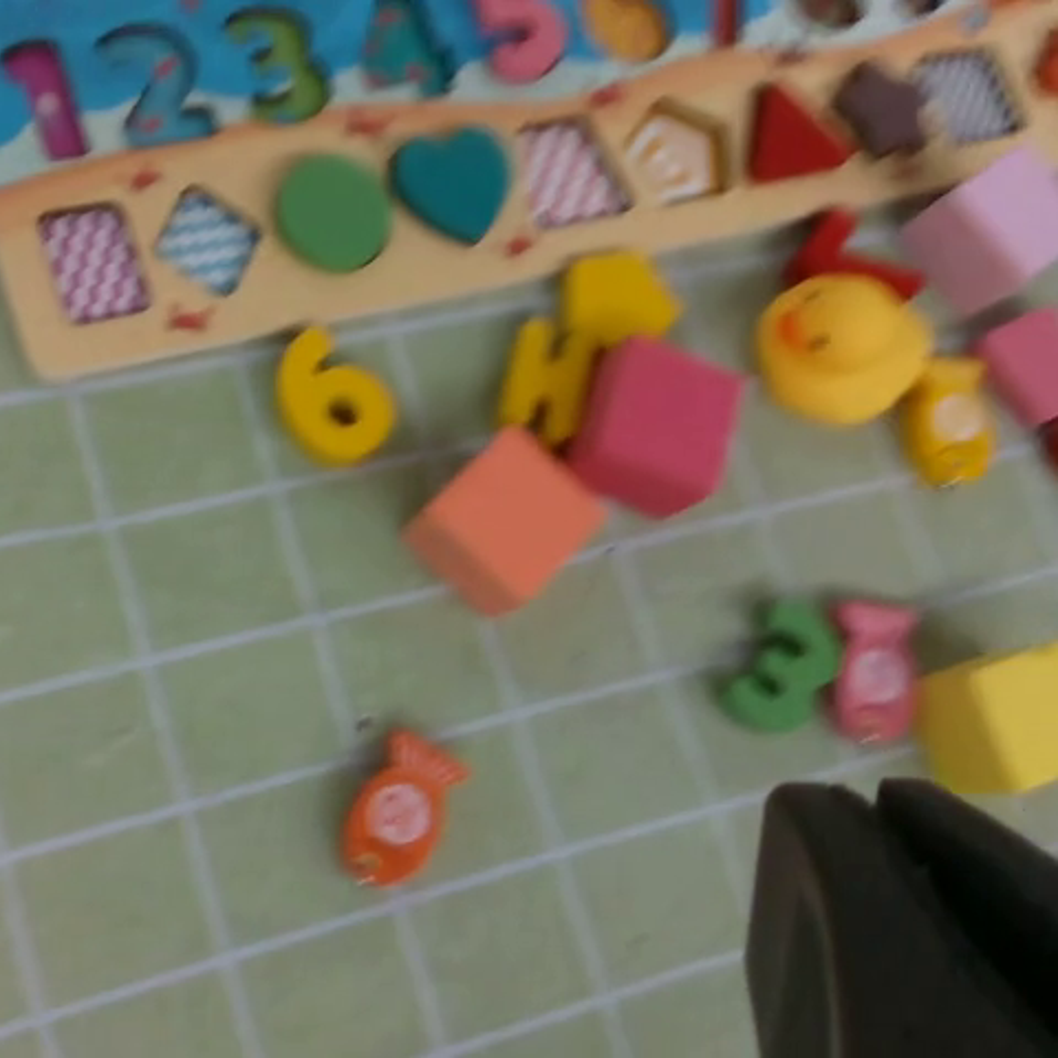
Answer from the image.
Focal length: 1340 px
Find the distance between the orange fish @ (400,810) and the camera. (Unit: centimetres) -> 35.7 cm
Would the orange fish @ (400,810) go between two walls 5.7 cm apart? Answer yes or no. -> Yes
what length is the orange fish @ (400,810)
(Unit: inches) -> 1.6 in
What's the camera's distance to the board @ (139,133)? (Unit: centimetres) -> 40.4 cm
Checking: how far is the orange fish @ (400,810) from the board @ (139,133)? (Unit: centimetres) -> 21.4 cm
